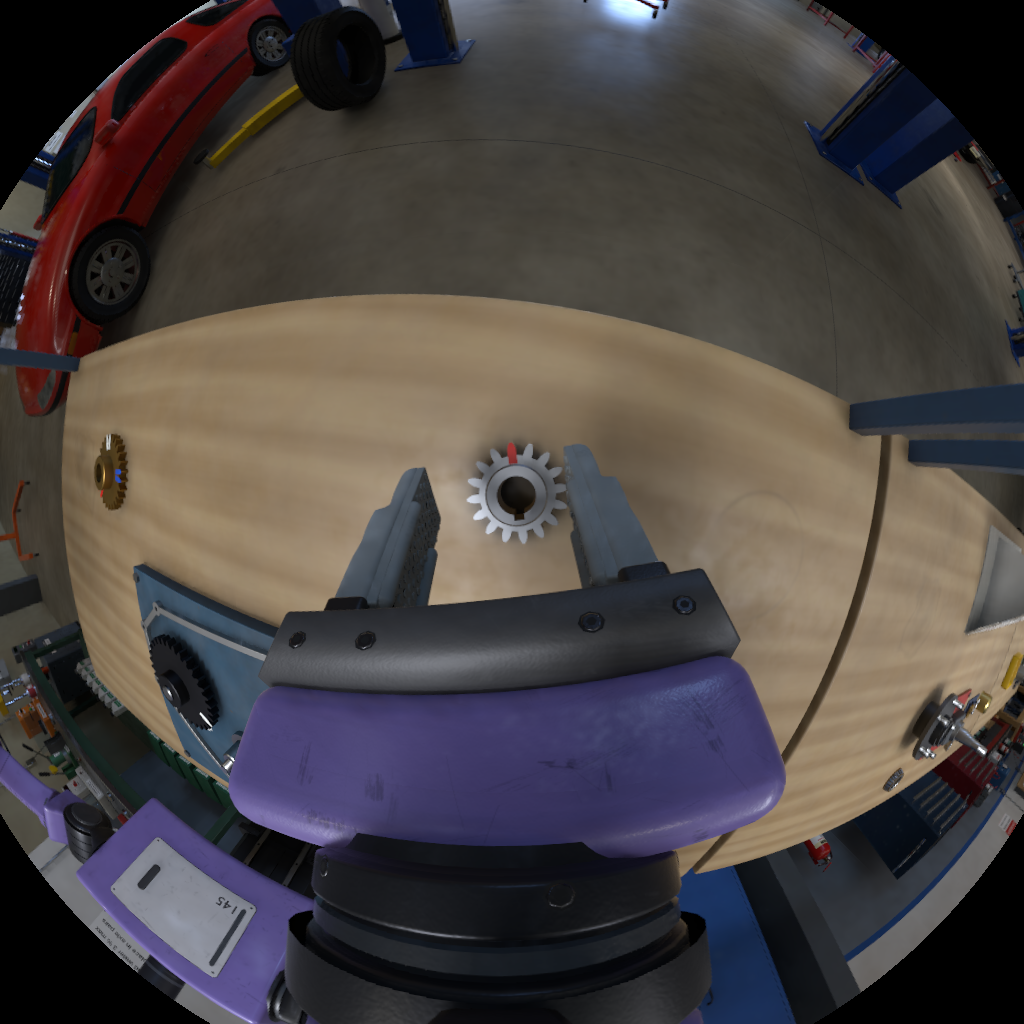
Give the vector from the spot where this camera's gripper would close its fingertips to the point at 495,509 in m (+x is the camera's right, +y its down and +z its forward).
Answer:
(-0.004, 0.010, 0.052)

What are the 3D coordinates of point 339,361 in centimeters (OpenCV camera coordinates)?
(-12.6, -11.0, 22.6)

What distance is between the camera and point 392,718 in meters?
0.048

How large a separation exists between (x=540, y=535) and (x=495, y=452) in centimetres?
5.8

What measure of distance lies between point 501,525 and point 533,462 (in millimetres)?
44

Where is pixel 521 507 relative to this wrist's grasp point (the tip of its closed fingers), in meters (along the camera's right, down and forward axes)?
(0.012, 0.009, 0.079)

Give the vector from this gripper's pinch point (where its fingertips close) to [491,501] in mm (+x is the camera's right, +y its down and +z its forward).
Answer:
(-6, 6, 52)

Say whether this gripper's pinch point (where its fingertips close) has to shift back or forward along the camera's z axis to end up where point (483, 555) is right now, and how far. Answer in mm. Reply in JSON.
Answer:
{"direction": "forward", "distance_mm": 85}

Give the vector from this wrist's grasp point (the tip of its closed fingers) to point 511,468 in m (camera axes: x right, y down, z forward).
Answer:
(0.006, -0.013, 0.049)

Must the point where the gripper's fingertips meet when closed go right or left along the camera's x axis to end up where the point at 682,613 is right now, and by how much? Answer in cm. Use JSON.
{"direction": "right", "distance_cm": 3.6}

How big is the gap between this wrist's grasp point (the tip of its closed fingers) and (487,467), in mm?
68

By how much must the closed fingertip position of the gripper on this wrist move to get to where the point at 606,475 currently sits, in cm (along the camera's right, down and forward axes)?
(6.7, -1.2, 7.4)

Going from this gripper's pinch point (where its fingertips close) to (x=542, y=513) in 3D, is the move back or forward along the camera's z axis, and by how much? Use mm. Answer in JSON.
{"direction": "forward", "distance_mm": 67}

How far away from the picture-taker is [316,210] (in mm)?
982

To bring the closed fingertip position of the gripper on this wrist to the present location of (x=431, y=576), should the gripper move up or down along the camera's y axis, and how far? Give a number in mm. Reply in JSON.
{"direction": "down", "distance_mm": 35}

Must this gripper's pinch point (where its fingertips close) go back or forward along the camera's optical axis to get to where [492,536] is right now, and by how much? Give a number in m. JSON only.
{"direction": "forward", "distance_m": 0.083}

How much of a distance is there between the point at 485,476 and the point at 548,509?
44mm

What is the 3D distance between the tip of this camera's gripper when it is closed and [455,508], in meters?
0.088

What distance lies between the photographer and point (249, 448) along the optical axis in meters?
0.238

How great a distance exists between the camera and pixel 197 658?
0.252 meters
